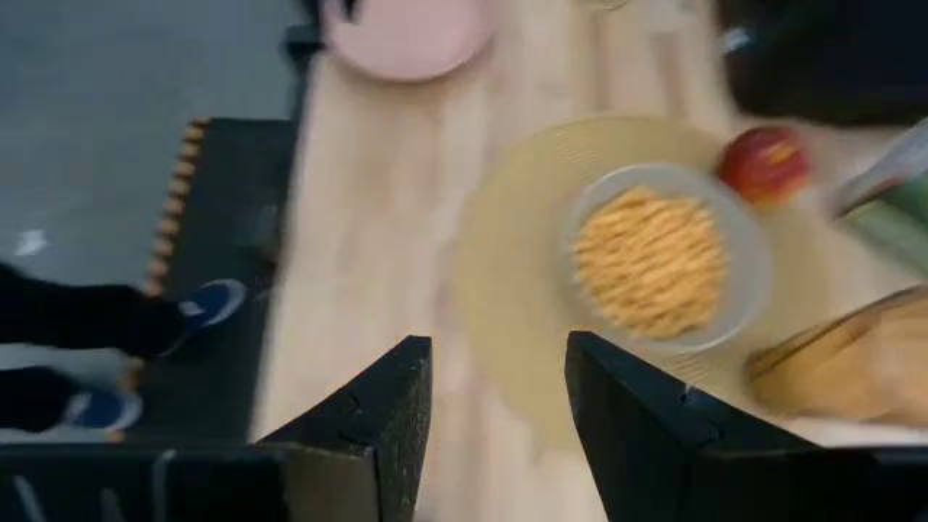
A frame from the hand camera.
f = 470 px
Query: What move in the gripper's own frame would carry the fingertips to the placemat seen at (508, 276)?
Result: 1.4 inches right, 4.5 inches down and 12.9 inches forward
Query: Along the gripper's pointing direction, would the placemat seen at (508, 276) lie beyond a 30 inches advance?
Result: no
